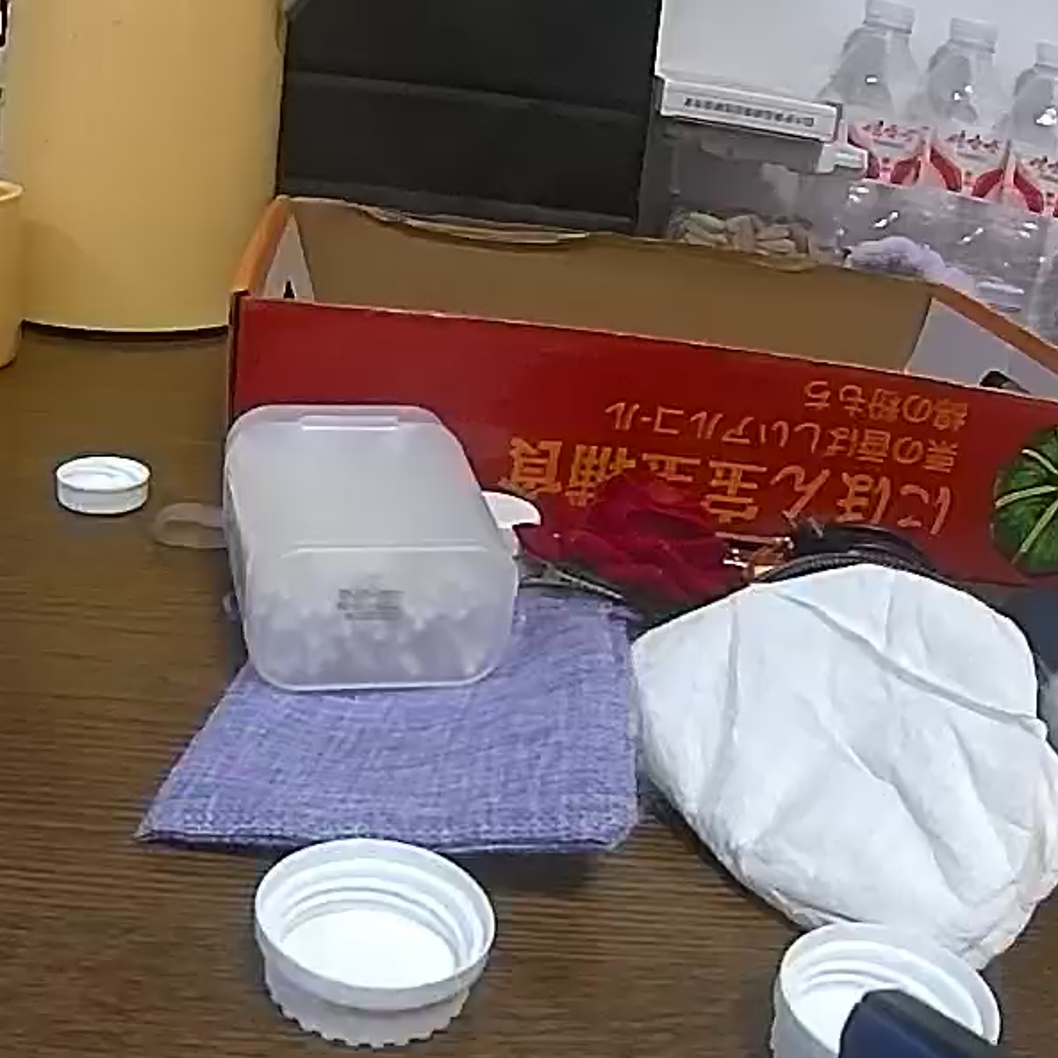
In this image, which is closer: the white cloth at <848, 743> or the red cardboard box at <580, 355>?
the white cloth
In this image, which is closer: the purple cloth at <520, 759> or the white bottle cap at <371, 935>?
the white bottle cap
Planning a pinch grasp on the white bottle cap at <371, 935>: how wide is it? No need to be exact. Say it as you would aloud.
four centimetres
